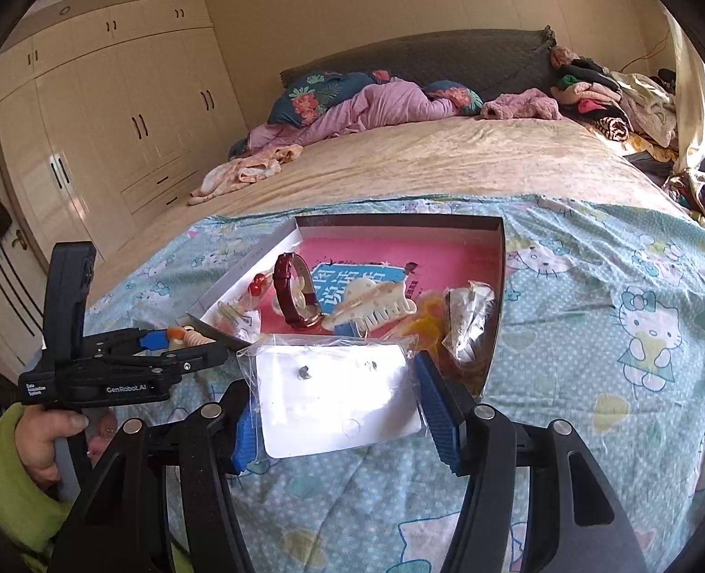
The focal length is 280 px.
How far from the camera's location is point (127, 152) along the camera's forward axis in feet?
4.81

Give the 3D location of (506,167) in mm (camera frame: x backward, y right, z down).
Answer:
(-513, 337, -259)

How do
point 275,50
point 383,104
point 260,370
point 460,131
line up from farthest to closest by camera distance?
1. point 275,50
2. point 383,104
3. point 460,131
4. point 260,370

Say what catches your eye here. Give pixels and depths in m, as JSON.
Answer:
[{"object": "white earring card", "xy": [336, 398], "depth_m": 0.099}]

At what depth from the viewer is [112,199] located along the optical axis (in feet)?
4.77

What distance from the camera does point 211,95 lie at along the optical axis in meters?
2.03

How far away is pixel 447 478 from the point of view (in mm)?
138

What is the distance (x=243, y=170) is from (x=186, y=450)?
45.01 inches

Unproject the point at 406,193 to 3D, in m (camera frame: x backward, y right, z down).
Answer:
(-0.480, 0.097, -0.165)

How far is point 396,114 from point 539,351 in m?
1.41

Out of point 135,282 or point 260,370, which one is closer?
point 260,370

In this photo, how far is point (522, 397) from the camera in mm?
159

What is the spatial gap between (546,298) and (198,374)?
13.97 inches

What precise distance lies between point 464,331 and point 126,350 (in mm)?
273

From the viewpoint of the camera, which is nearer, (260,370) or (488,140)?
(260,370)

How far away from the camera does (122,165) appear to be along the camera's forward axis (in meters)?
1.45

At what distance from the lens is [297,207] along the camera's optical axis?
1.851 feet

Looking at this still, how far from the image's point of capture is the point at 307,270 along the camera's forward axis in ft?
0.90
